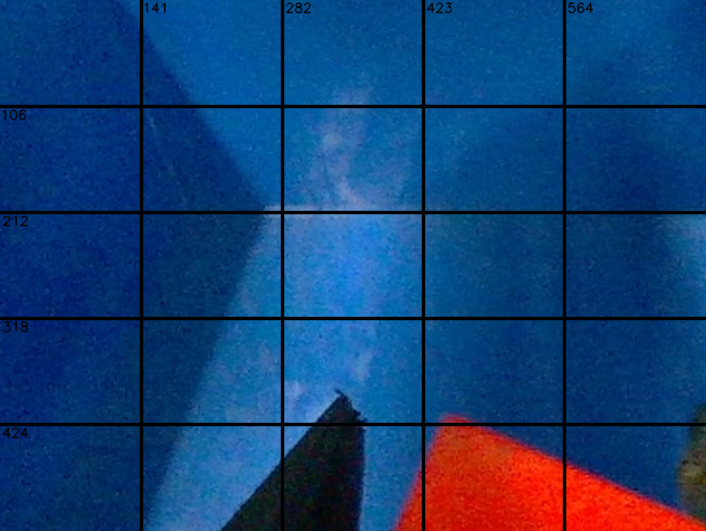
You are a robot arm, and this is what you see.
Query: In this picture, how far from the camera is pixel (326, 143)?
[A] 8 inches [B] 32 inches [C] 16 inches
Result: C
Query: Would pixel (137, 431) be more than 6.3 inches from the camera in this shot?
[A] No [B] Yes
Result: B
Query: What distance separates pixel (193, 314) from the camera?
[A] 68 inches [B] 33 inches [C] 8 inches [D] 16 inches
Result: D
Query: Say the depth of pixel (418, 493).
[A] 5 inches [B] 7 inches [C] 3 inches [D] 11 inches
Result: C
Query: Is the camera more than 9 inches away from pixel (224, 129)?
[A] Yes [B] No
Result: A
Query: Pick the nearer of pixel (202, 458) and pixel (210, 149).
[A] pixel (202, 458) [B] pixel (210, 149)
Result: A
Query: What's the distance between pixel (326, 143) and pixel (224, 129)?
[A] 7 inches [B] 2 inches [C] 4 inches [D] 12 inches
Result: B
